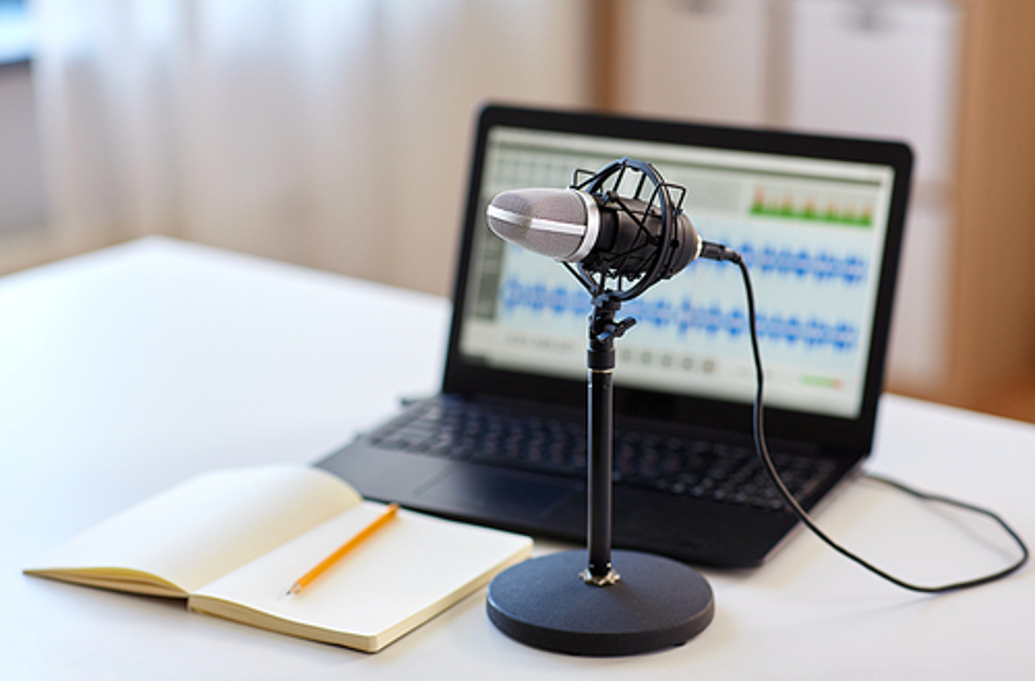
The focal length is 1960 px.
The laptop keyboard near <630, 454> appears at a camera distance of 1.5 metres.
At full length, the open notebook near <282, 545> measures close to 0.3 metres.
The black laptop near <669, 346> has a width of 0.4 metres.
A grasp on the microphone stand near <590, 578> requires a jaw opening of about 0.1 metres.
